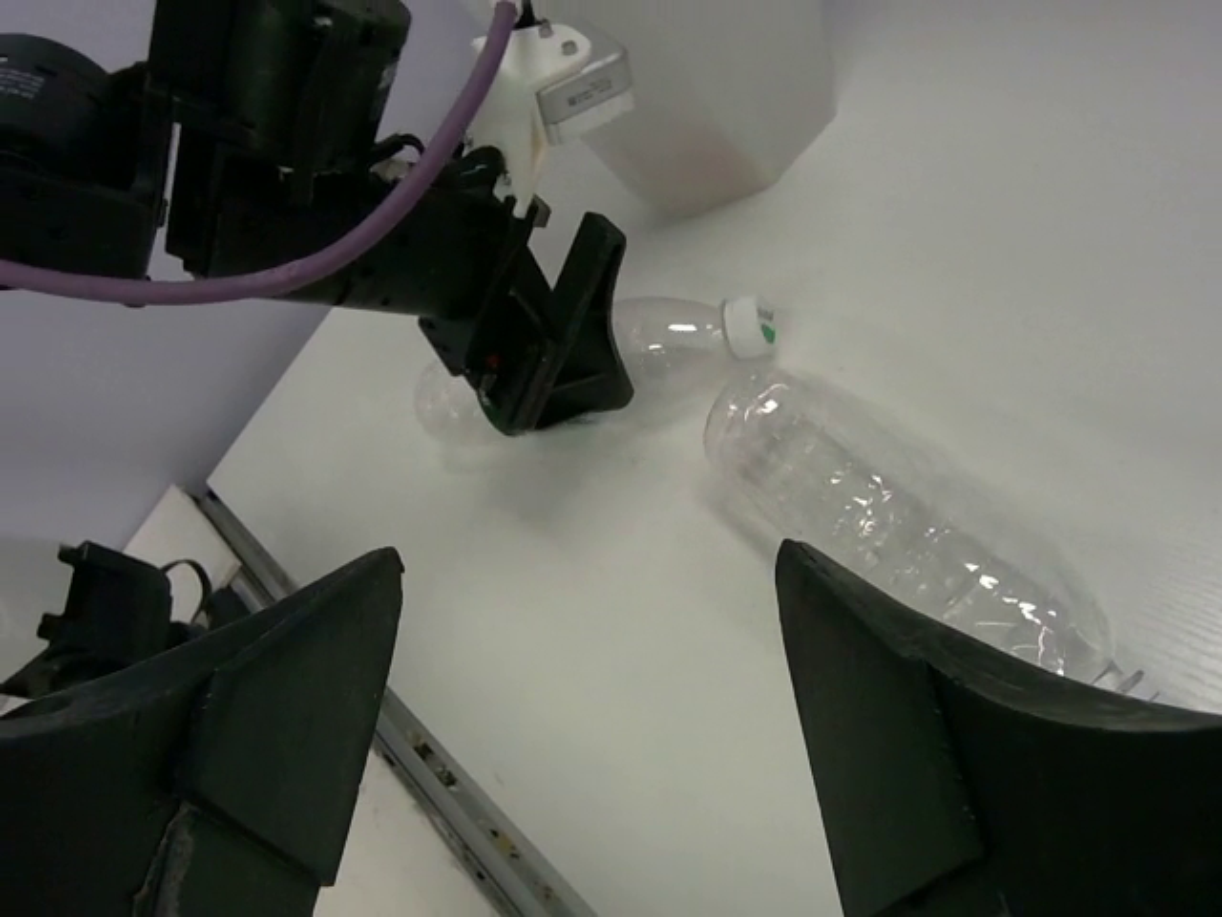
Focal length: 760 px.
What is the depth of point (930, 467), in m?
0.338
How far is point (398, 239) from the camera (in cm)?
28.4
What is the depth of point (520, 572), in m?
0.440
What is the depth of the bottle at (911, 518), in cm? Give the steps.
Physical size ≈ 20.9 cm
Edge pixels: (713, 408), (1108, 628)
Size in pixels = sqrt((1108 - 713)^2 + (628 - 408)^2) = 452 px
Distance from the camera = focal length * physical size / size in pixels = 760 * 20.9 / 452 = 35.1 cm
